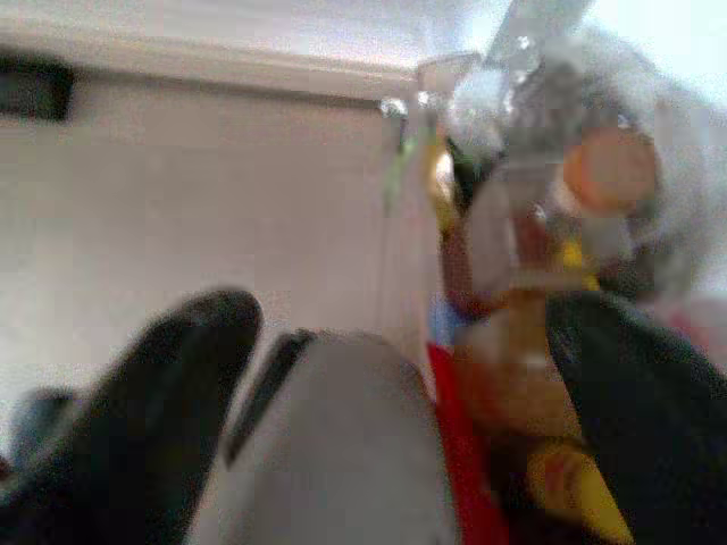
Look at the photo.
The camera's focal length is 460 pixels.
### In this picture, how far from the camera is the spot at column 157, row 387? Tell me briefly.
About 2.5 in.

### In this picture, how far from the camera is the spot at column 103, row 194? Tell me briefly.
About 21.6 in.

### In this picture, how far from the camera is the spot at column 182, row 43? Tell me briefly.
About 19.5 in.

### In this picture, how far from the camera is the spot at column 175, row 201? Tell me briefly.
About 21.8 in.

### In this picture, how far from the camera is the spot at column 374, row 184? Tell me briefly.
About 22.6 in.

